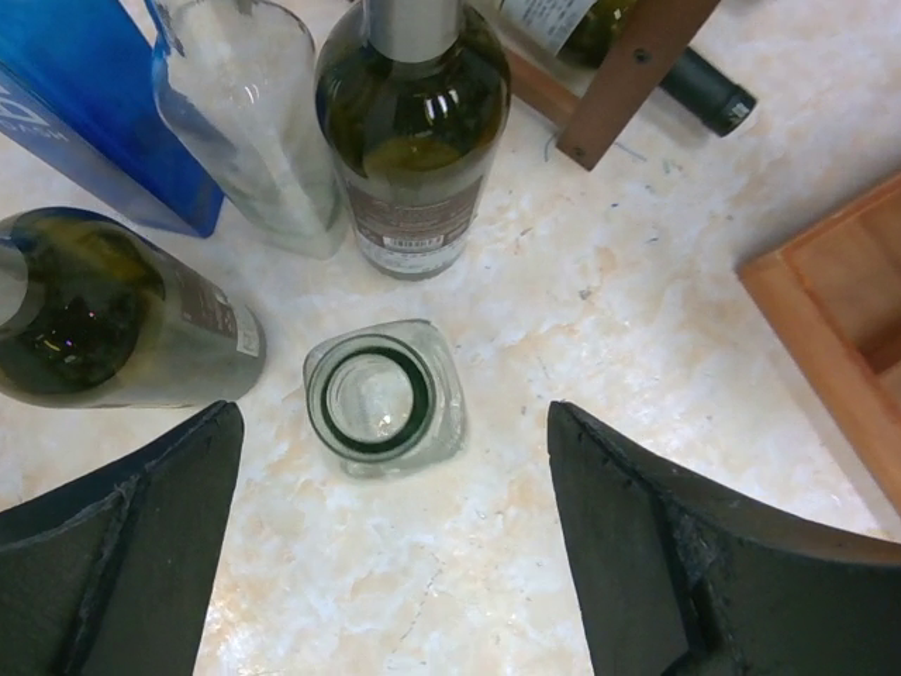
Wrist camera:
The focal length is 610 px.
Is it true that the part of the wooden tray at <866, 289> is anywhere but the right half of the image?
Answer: no
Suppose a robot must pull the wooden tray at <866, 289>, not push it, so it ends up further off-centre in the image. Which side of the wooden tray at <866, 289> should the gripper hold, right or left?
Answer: right
